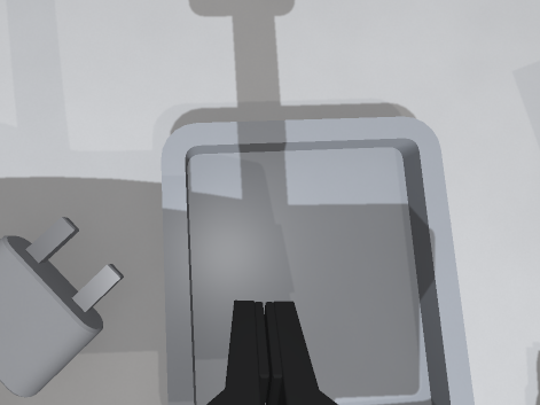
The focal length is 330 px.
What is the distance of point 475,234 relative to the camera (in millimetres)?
138

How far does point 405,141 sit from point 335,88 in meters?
0.034

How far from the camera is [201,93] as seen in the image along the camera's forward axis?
0.127 meters

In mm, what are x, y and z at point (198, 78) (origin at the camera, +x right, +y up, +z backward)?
(-28, 48, -128)

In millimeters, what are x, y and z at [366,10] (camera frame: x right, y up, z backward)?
(38, 79, -144)

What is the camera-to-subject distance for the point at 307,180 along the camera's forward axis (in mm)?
126

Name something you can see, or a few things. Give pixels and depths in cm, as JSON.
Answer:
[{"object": "charger", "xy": [25, 309], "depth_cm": 9.2}, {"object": "tray", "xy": [328, 254], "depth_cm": 12.4}]

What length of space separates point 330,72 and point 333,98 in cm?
1.1

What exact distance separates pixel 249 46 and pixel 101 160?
0.073 metres

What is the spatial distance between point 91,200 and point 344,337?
0.103 m

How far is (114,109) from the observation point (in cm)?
12.1

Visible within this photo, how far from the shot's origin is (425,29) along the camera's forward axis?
147 mm

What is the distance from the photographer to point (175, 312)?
10.2 centimetres

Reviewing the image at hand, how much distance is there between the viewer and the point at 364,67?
14.0 centimetres

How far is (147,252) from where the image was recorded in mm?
116
